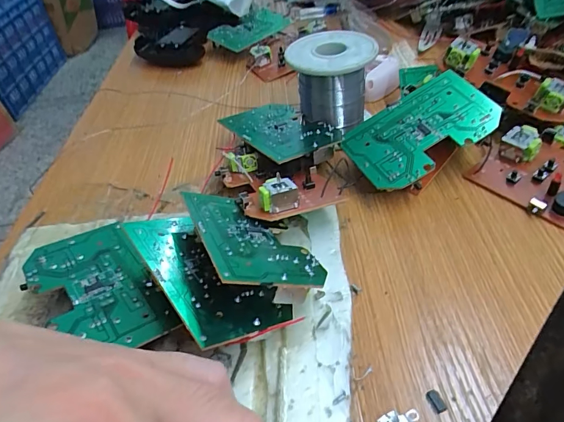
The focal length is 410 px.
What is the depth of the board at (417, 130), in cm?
25.7
